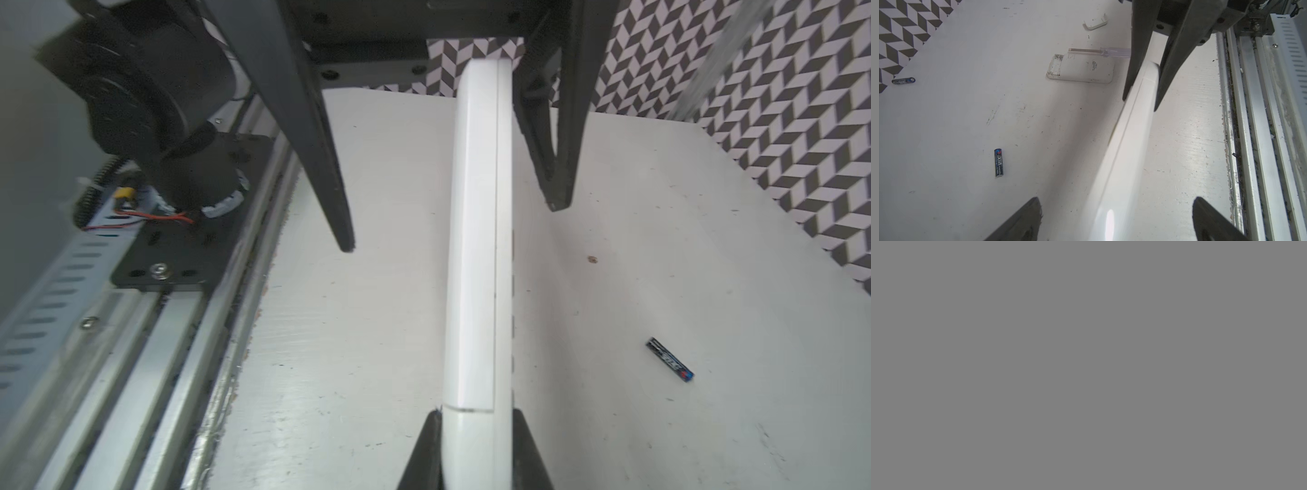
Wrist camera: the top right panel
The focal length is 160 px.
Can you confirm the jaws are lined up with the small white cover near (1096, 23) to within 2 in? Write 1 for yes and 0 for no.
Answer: 0
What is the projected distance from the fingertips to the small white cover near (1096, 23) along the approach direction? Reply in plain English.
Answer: In the gripper's forward direction, the gap from the tips to the small white cover near (1096, 23) measures 14.7 in.
